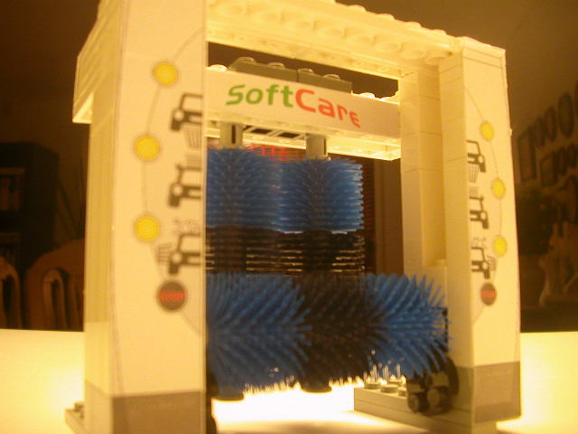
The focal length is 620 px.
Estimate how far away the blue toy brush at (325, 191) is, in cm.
16.5
